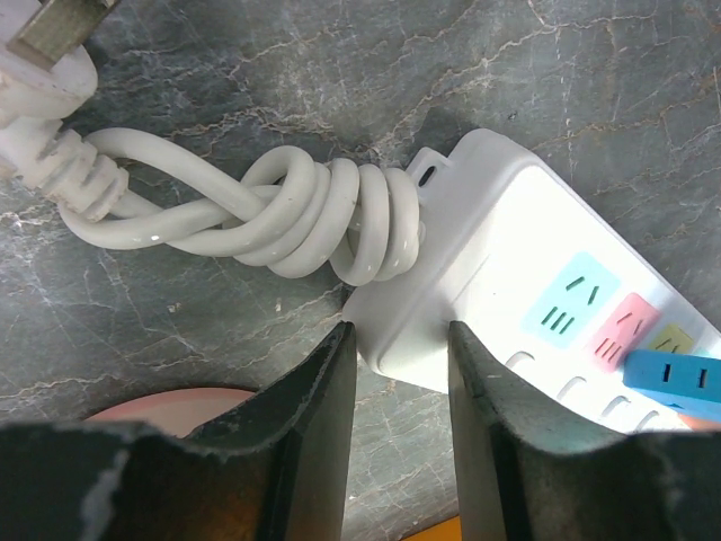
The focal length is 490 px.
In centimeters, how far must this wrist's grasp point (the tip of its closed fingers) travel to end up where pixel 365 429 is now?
7.4

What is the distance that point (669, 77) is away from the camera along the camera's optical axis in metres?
0.17

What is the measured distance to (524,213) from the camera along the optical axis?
13.4 centimetres

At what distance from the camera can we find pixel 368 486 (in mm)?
225

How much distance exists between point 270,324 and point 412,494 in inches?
5.49

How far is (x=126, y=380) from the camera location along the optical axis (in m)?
0.15

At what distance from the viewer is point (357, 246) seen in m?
0.12

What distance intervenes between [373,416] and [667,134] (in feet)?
0.54

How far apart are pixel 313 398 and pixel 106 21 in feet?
0.29

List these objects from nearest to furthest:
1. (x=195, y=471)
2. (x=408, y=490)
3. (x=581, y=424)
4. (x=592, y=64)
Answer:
(x=195, y=471) → (x=581, y=424) → (x=592, y=64) → (x=408, y=490)

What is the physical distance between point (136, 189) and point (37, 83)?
0.04m

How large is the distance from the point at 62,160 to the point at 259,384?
9.6cm

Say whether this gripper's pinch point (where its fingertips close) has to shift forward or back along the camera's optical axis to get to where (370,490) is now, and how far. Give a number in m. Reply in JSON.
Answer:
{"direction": "forward", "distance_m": 0.080}

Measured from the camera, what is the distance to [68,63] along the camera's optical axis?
9.2cm

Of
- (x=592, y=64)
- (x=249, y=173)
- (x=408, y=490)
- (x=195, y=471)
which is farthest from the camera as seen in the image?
(x=408, y=490)

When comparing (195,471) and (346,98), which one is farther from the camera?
(346,98)

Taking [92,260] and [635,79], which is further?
[635,79]

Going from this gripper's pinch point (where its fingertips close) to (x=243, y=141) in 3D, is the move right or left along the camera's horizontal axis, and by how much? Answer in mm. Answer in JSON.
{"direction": "left", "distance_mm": 42}

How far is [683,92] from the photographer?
17.5 centimetres

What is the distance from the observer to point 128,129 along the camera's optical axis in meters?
0.11

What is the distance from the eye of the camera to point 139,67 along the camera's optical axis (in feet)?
0.37

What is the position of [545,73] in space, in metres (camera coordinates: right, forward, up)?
(0.059, 0.149, 0.062)

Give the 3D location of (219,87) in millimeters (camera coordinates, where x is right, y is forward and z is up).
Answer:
(-33, 119, 43)

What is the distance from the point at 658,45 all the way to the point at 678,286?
0.14m

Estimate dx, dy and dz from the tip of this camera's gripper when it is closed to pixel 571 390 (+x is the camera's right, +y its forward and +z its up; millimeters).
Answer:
(75, 45, -31)

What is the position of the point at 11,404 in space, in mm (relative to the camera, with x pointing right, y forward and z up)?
(-94, 141, -36)
